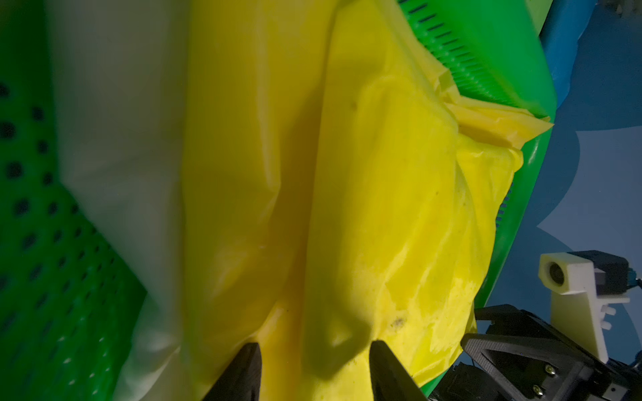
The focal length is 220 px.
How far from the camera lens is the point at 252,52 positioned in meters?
0.061

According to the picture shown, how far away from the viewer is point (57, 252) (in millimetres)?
71

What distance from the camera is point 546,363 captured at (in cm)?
19.2

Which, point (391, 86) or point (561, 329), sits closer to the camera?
point (391, 86)

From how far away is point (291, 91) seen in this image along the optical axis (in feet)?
0.224

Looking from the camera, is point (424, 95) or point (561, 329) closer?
point (424, 95)

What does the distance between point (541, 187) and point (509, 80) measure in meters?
0.588

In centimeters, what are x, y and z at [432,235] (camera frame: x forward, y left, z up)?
(10.3, -5.3, -1.2)

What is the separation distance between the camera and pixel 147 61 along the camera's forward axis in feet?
0.222

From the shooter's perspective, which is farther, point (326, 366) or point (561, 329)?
point (561, 329)

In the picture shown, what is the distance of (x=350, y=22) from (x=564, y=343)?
1.012 feet

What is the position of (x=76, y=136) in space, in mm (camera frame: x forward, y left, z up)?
(67, 72, 20)

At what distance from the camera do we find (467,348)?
21.1 cm

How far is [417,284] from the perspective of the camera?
0.344 feet

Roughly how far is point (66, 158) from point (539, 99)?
0.263 m

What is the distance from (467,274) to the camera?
0.467 feet

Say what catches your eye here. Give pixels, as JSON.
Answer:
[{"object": "raincoat", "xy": [383, 173]}]

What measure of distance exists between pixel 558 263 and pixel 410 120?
24.2 cm
